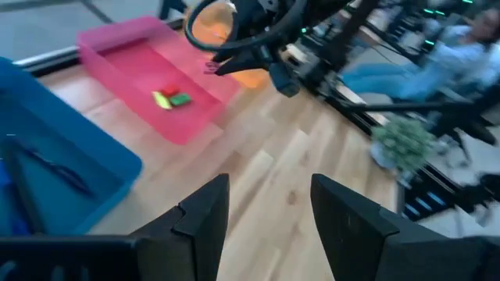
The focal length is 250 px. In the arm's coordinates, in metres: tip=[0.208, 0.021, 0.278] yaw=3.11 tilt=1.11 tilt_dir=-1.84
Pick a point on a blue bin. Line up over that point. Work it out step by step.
Blue bin: pixel (39, 118)
Where the gripper would land: below the picture
Error right in the picture: about -0.228 m
Error up in the picture: about 0.216 m
Picture right, in the arm's axes = (cos(yaw), sin(yaw)) = (cos(3.11), sin(3.11)) = (-1.000, 0.032)
Picture up, in the arm's axes = (-sin(yaw), cos(yaw)) = (-0.032, -1.000)
Move = error right * picture right + error up * picture up = -0.228 * (-1.000, 0.032) + 0.216 * (-0.032, -1.000) = (0.221, -0.223) m
New position = tip + move = (0.208, 0.021) + (0.221, -0.223) = (0.429, -0.202) m
Length of the move = sqrt(0.221^2 + (-0.223)^2) = 0.314 m
Already lined up (within 0.02 m)? 0.314 >= 0.02, so no
